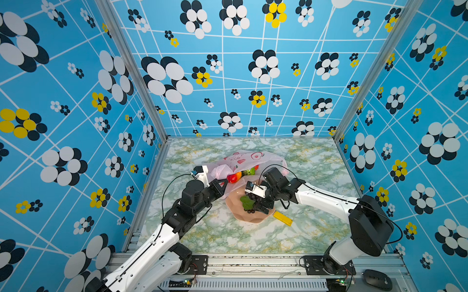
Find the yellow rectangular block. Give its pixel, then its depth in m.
(285, 219), 0.868 m
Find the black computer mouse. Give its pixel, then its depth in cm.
(379, 280), 70.0 cm
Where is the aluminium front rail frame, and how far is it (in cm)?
(381, 271), 71.6 cm
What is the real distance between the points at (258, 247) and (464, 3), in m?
1.091
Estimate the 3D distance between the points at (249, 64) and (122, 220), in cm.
97.6
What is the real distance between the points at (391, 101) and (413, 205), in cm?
45.9
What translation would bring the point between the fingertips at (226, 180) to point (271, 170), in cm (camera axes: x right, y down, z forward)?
17.6, -4.7, -6.8
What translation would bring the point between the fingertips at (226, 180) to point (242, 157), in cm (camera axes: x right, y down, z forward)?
6.9, -9.0, 17.6
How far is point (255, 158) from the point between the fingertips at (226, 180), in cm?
22.0
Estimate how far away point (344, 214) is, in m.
0.475
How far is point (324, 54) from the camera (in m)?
0.861
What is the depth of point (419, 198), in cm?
69.2
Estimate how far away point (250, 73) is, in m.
0.932
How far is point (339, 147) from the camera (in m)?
1.229
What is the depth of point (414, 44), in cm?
70.9
